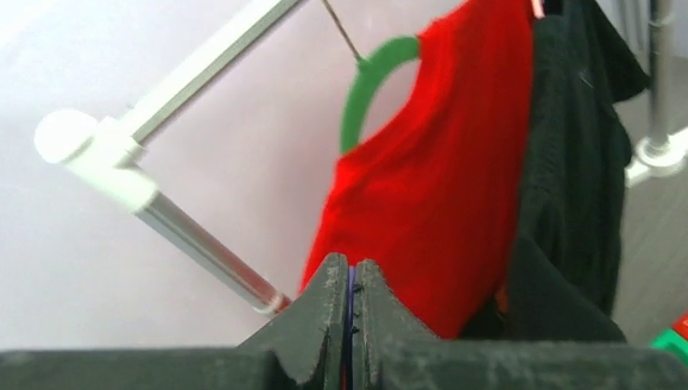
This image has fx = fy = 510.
Quick one: depth of the surface at (399, 218)? Answer in inches.

approx. 15.5 in

Is it the surface at (687, 309) or the surface at (35, 130) that's closer to the camera?

the surface at (35, 130)

Let me know the depth of the surface at (625, 366). Answer in inches.

approx. 1.3 in

So how far away from us is the surface at (175, 182) in this picture? Answer in inches.

approx. 20.1 in

which one is more distant the surface at (447, 57) or the surface at (124, 264)

the surface at (124, 264)

how far away is the surface at (625, 366) from the surface at (447, 57)
Answer in inches.

approx. 14.9 in

